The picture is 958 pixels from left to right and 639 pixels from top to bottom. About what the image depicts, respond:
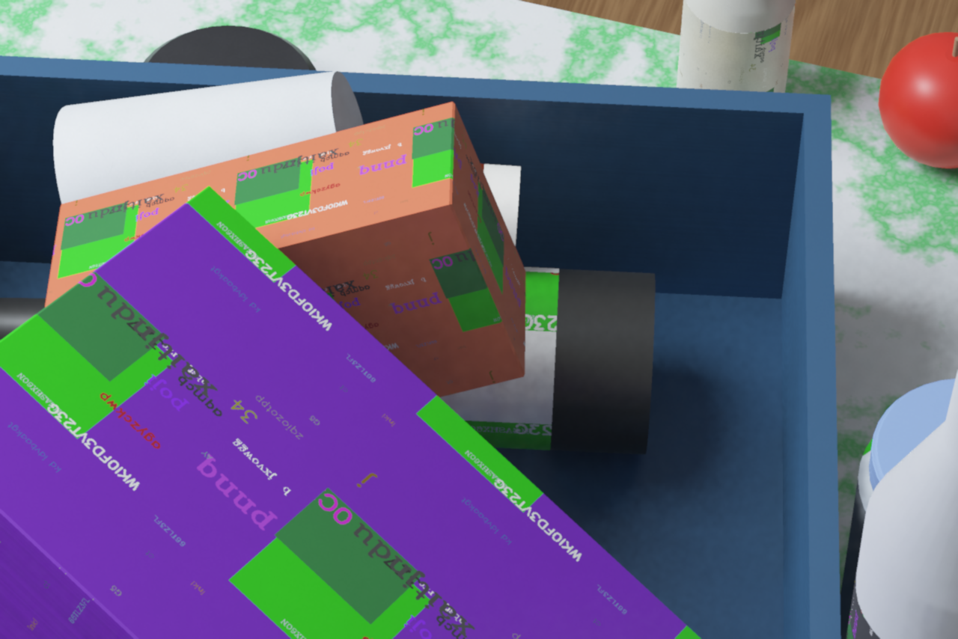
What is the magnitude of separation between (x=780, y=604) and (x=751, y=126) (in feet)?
0.655

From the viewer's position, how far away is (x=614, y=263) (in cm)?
167.8

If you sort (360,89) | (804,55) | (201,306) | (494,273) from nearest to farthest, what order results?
(201,306) → (494,273) → (360,89) → (804,55)

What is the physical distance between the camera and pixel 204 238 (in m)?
1.418

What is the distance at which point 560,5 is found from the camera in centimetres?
270.6

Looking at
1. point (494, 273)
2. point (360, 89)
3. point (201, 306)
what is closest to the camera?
point (201, 306)

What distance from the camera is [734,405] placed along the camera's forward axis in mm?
1650

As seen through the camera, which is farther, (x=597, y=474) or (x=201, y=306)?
(x=597, y=474)

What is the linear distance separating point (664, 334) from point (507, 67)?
17.8 cm

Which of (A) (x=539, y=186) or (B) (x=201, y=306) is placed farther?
(A) (x=539, y=186)

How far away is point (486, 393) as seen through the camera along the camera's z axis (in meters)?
1.580

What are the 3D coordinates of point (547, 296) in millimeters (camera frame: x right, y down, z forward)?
(28, -9, 1587)

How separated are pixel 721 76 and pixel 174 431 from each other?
46.1 cm

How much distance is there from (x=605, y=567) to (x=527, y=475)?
21.4 centimetres

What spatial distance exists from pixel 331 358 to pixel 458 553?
8.9 cm

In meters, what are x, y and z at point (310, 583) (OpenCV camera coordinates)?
(-0.059, 0.092, 1.338)

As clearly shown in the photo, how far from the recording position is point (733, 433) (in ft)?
5.379

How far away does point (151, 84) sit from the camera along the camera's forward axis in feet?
5.273

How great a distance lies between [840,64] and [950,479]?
1362 millimetres

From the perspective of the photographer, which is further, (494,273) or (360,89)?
(360,89)

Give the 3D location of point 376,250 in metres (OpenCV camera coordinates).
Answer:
(-0.039, -0.026, 1.461)

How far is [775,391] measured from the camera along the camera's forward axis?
1.655m

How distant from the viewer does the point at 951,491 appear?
4.378 feet
